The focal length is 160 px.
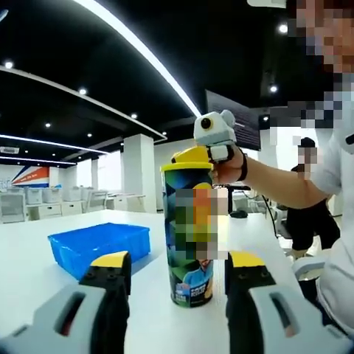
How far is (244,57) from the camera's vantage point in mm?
1841

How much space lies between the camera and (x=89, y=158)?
6.055 m

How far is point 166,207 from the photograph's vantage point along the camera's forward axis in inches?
7.10

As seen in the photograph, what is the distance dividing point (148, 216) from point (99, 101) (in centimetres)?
288.4

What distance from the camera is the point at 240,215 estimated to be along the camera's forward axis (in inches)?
28.08

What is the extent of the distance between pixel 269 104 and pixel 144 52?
10.844 feet

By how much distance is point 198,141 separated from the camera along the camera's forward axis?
12.12 inches

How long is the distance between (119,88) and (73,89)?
3.231ft

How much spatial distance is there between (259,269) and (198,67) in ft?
9.651

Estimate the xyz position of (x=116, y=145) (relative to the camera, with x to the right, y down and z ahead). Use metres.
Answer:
(-2.287, -1.184, 5.455)

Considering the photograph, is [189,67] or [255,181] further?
[189,67]

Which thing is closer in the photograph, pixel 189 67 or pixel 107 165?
pixel 189 67

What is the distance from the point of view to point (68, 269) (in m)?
0.218

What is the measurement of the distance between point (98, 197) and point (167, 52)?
273.4cm

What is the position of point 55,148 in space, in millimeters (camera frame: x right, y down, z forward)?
(-4738, -1131, 4628)

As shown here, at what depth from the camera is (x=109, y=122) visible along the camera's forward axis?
396.3 cm

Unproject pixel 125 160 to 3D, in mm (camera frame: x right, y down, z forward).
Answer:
(-1620, -504, 4717)

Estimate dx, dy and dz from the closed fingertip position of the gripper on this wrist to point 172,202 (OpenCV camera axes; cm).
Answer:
(-0.3, -2.3, 4.9)

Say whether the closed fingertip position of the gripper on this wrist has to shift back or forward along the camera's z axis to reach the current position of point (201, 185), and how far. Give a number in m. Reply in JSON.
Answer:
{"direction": "forward", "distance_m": 0.049}

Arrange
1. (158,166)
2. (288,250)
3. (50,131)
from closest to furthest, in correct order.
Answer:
(288,250) → (50,131) → (158,166)

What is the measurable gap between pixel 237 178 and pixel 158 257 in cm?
27.5

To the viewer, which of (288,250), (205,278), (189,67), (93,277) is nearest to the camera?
(93,277)

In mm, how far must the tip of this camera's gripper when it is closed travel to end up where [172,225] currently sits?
49

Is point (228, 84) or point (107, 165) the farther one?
point (107, 165)

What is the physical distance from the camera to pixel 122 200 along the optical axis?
122.14 inches

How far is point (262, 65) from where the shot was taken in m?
1.931

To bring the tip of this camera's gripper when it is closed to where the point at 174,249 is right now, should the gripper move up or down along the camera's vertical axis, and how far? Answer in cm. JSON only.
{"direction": "down", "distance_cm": 3.3}
